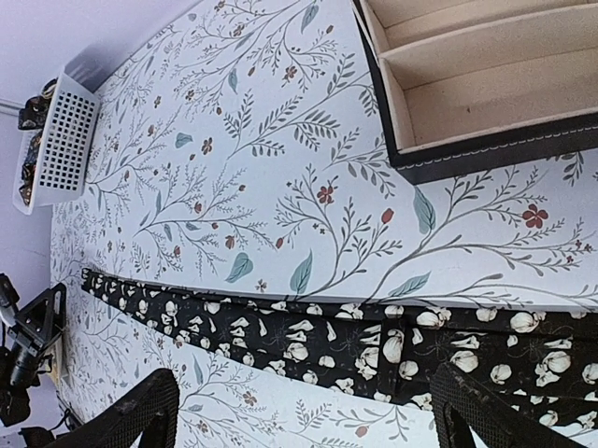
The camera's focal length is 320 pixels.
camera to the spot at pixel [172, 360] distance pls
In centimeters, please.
30.2 centimeters.
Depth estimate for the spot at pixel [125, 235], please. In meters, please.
The spot at pixel [125, 235] sits about 0.373 meters away.
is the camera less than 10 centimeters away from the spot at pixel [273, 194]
No.
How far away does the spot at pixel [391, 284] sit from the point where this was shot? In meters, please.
The spot at pixel [391, 284] sits about 0.191 meters away.
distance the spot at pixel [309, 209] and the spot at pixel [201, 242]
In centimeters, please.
I get 11.9 centimeters.
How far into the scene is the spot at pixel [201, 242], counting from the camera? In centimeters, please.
About 28.7 centimeters from the camera.
